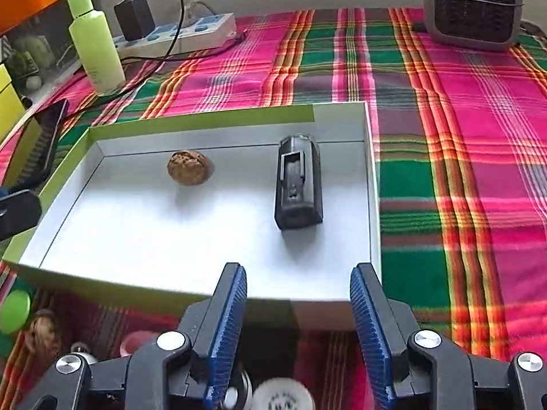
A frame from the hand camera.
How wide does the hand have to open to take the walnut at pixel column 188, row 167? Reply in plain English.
Something like 0.031 m.
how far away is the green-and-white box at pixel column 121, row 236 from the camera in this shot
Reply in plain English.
The depth is 0.223 m.
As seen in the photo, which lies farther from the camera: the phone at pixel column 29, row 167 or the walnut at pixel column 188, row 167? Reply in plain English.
The phone, by depth.
